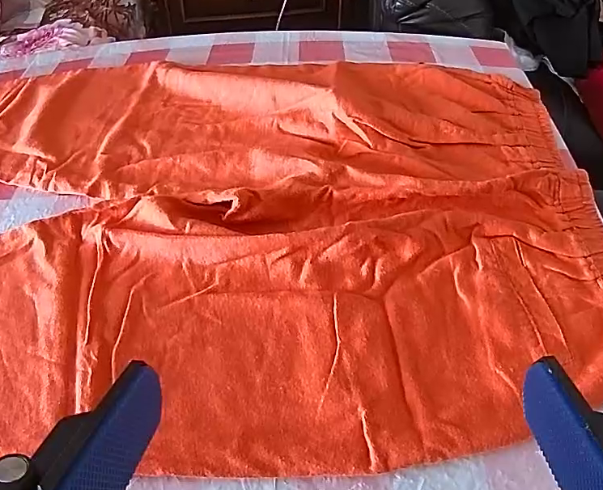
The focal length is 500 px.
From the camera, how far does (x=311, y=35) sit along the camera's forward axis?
0.561 metres

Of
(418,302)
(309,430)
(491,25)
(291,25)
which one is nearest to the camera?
(309,430)

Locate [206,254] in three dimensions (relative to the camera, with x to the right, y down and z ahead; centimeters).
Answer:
(-6.3, 0.6, 32.4)

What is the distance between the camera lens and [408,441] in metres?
0.249

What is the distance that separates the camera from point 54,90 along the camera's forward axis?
471 millimetres

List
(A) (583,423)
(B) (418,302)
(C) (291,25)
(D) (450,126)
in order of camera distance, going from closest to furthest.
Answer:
(A) (583,423) < (B) (418,302) < (D) (450,126) < (C) (291,25)

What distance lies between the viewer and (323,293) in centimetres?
30.7

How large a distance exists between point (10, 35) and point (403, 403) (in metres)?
1.108

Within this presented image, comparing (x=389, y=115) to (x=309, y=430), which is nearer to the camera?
(x=309, y=430)

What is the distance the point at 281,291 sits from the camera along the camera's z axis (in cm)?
31.1

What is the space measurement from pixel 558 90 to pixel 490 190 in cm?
50.8

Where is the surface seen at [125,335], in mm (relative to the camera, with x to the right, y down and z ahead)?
(-109, 56, 288)

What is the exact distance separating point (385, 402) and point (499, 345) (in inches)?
3.16

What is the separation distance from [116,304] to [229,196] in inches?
4.21

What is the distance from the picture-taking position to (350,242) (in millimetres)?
327

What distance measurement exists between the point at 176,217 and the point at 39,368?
0.138m

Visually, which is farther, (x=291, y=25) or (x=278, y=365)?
(x=291, y=25)

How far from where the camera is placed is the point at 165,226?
333 millimetres

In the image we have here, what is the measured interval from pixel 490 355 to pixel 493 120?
242 millimetres

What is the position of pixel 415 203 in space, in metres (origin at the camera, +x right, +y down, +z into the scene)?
(0.081, -0.030, 0.345)

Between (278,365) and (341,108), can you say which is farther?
(341,108)

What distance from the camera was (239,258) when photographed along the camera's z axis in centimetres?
32.2

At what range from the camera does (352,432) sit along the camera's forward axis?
0.254m
